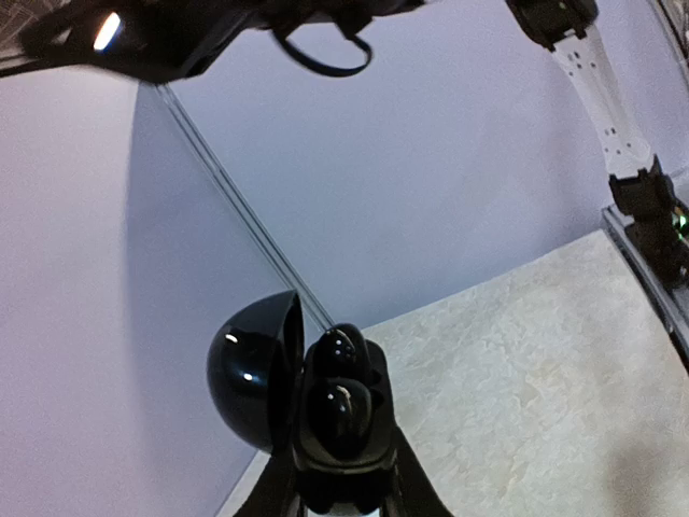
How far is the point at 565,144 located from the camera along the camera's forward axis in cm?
58.8

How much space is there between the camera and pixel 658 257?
0.392 m

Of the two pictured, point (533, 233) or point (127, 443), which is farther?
point (533, 233)

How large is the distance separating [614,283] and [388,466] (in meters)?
0.544

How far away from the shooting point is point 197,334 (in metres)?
0.680

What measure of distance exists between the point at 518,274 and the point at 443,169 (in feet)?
0.833

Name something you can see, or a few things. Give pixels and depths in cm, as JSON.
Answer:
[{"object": "case", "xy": [341, 446], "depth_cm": 6.2}]

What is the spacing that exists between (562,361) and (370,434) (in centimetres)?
44.6

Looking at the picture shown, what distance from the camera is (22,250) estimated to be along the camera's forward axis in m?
0.451

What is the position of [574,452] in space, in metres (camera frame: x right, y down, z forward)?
(0.235, 0.201, 0.280)

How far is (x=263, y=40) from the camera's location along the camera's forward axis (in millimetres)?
707

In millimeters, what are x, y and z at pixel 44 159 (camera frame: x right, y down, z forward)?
(-568, -178, 528)

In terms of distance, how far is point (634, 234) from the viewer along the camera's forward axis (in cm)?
47.0

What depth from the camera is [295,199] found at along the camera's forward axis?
0.862m

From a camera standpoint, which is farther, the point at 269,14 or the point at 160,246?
the point at 160,246

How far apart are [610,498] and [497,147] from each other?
60.5 cm

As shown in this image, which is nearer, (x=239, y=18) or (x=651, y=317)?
(x=239, y=18)

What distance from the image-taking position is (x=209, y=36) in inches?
5.45
